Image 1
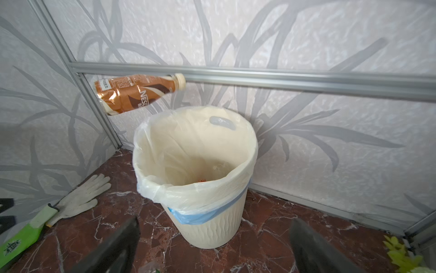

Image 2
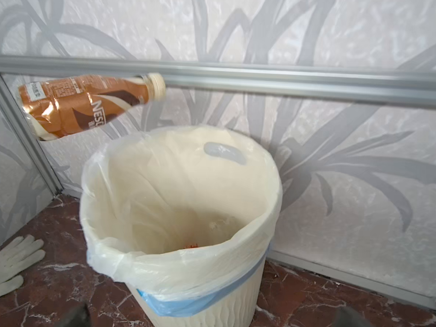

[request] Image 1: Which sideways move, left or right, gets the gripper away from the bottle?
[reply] Right.
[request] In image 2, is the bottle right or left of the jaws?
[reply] Left.
